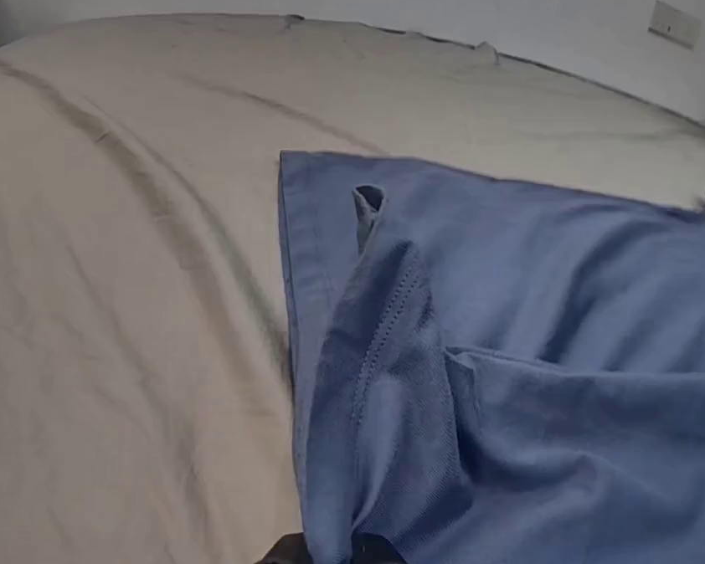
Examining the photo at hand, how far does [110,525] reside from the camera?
0.137 m

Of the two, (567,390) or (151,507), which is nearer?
(151,507)

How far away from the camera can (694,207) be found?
0.486 meters

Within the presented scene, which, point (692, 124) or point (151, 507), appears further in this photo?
point (692, 124)

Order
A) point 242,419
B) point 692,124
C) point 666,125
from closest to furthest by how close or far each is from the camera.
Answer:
point 242,419, point 666,125, point 692,124

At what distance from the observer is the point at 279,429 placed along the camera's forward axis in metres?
0.178

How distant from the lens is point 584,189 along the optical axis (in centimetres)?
43.5

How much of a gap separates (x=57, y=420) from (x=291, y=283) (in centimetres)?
13.3

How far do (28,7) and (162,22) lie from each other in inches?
21.38

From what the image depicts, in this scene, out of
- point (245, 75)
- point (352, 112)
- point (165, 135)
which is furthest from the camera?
point (245, 75)

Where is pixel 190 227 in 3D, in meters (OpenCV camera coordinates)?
(-0.100, -0.036, 0.286)

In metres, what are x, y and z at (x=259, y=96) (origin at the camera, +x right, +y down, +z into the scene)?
(-0.105, -0.218, 0.527)

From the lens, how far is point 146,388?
185 mm

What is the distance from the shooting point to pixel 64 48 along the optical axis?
770 millimetres

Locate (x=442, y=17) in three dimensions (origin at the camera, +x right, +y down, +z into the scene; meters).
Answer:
(0.240, -0.705, 1.138)

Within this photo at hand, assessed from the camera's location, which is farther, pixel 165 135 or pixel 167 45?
pixel 167 45

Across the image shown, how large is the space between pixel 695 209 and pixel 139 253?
577 mm

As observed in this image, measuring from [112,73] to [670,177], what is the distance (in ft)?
2.600

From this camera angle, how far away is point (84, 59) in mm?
671

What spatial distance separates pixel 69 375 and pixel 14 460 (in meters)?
0.047

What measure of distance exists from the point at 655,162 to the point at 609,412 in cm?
59.1

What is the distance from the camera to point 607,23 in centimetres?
109.6

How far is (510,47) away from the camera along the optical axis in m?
1.171
